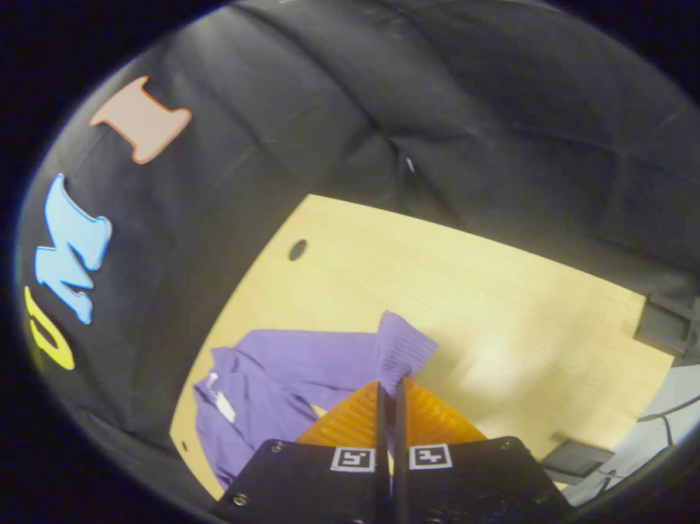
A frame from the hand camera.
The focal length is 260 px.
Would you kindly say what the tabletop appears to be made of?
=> Light wood or wood-look laminate
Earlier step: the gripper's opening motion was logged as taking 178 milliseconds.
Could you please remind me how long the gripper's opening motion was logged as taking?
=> It was logged as taking 178 milliseconds.
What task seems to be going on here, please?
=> The gripper seems to be handling a purple garment on a table, perhaps to fold it.
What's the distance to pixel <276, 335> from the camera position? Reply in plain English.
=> Pixel <276, 335> sits about 383 millimetres away.
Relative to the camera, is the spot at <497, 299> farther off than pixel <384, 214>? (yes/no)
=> no
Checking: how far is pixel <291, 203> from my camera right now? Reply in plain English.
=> It's roughly 607 millimetres from the lens.
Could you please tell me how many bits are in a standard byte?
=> Eight bits
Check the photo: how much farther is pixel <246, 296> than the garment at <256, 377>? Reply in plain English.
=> 165 millimetres more distance.
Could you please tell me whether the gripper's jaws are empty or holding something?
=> Holding part of a garment
